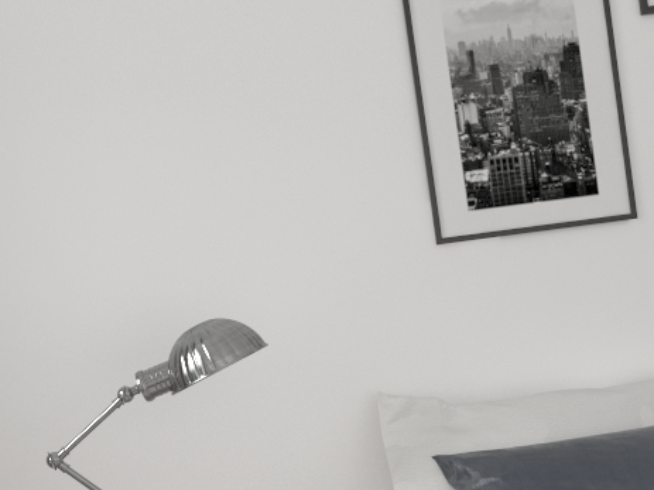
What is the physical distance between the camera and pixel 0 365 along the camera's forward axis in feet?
10.3

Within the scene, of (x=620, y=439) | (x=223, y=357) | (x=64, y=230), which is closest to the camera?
(x=223, y=357)

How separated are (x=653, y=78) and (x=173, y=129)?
1.26 metres

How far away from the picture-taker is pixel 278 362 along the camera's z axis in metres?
3.19

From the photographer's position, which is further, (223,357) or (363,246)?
(363,246)

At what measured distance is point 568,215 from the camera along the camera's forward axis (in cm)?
327

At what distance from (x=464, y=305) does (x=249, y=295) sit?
21.6 inches

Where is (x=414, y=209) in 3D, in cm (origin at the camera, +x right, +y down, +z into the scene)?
(23, -9, 324)

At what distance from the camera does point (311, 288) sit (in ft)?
10.5

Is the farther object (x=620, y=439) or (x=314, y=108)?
(x=314, y=108)

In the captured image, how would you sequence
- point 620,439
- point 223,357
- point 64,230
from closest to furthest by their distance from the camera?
point 223,357 < point 620,439 < point 64,230

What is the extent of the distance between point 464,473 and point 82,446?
0.97m

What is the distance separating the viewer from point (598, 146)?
328cm

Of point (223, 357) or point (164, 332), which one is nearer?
point (223, 357)

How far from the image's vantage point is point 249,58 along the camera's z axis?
3232 mm

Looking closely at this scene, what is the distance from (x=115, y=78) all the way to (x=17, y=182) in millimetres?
347

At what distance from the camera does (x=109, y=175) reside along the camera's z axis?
10.5 ft

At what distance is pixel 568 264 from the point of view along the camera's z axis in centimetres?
327

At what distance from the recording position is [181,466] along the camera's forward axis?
10.4 feet

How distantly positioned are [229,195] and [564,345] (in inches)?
37.2

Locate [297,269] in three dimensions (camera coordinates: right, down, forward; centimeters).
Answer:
(-7, 6, 321)

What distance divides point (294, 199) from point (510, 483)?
96 centimetres

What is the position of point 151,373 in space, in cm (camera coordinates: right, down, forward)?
(-36, 27, 266)
